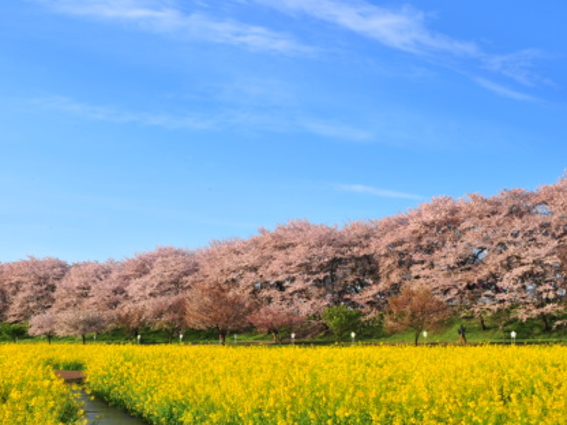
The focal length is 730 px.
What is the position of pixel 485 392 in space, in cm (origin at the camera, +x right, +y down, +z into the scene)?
(338, 302, 1234)

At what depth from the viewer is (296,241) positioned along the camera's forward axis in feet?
227

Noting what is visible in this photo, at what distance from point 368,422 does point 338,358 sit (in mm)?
11168

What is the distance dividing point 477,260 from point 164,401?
160 ft

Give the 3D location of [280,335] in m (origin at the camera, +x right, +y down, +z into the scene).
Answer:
(-0.30, 10.38, 61.82)

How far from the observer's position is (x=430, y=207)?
216 ft

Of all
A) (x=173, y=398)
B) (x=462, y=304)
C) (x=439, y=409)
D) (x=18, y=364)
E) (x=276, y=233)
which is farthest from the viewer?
(x=276, y=233)

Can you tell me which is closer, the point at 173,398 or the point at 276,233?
the point at 173,398

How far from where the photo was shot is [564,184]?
61576 mm

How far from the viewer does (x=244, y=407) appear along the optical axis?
491 inches

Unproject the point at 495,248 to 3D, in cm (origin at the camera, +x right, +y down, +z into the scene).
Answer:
(1732, 295, 5994)

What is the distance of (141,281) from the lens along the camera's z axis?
76.5m

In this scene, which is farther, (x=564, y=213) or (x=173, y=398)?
(x=564, y=213)

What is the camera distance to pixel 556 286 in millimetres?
56299

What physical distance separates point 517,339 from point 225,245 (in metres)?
33.2

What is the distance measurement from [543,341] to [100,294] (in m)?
48.6

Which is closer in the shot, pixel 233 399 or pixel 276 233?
pixel 233 399

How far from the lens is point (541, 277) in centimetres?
5746

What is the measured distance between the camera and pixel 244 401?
41.2 feet

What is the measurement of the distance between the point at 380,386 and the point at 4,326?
2622 inches

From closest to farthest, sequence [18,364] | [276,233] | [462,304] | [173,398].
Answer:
[173,398]
[18,364]
[462,304]
[276,233]

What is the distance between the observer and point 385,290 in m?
64.1

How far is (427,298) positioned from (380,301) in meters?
17.2
